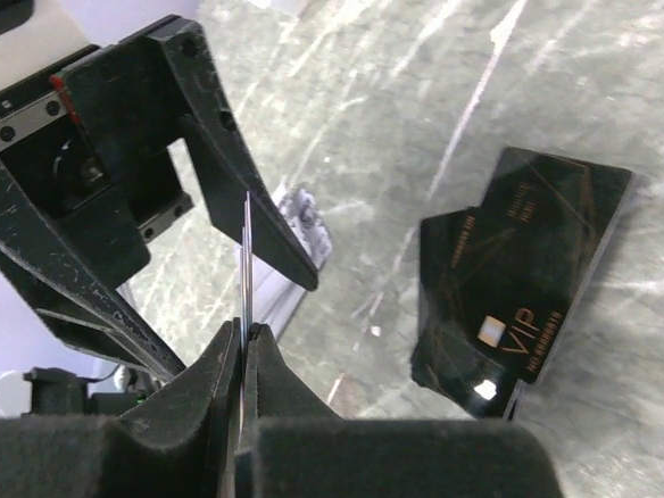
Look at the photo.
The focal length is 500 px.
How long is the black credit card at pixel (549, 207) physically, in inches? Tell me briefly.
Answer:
close to 3 inches
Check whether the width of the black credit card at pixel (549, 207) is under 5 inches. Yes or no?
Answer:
yes
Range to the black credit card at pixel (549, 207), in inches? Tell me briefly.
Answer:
Somewhere near 8 inches.
